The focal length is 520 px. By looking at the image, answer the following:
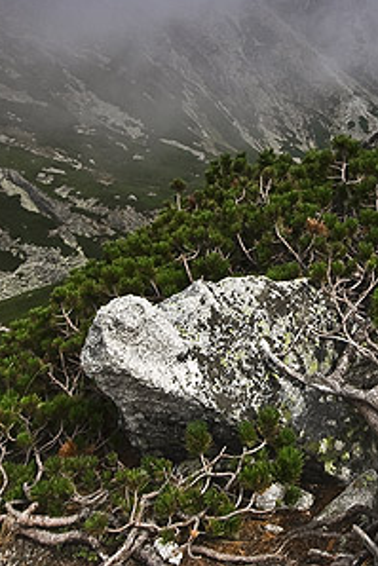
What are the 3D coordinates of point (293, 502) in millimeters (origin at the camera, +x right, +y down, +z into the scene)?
(1419, 2783, 6967)

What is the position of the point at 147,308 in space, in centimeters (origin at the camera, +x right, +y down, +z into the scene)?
(-58, 34, 861)

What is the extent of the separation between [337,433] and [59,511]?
390 centimetres

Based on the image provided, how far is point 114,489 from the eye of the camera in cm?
784

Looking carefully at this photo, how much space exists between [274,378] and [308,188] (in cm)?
515

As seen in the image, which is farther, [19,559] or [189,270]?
[189,270]

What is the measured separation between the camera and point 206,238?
11335 mm

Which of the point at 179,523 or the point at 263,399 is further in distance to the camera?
the point at 263,399

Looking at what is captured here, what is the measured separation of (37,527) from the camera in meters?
7.69

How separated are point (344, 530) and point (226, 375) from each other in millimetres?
2748

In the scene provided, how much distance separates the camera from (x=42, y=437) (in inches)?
386

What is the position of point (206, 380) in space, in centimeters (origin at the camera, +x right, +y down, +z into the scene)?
(34, 142, 816)

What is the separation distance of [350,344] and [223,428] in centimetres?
228

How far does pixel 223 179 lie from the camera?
13.9 m

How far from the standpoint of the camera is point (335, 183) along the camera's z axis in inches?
458

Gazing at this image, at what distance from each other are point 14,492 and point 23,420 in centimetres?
133

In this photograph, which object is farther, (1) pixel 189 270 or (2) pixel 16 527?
(1) pixel 189 270

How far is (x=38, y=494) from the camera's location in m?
7.78

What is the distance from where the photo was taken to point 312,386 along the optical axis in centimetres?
767

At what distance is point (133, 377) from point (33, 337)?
14.0ft

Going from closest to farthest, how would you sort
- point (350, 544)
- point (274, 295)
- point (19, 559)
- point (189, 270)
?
point (350, 544) → point (19, 559) → point (274, 295) → point (189, 270)

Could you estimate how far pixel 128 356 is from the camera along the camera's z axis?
26.3 ft

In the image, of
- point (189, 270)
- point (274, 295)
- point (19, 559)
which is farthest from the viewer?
point (189, 270)
